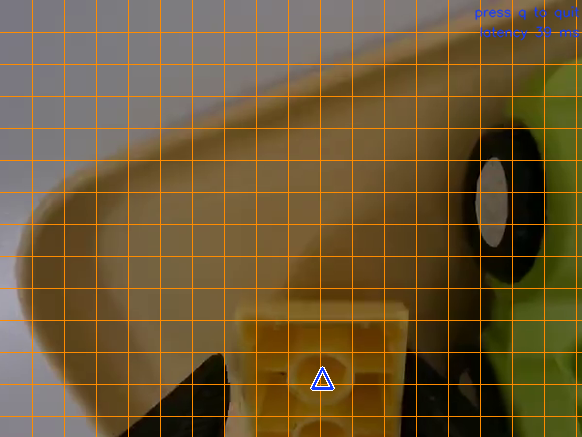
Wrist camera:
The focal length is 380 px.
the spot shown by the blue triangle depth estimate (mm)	77
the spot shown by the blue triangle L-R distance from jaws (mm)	right: 2
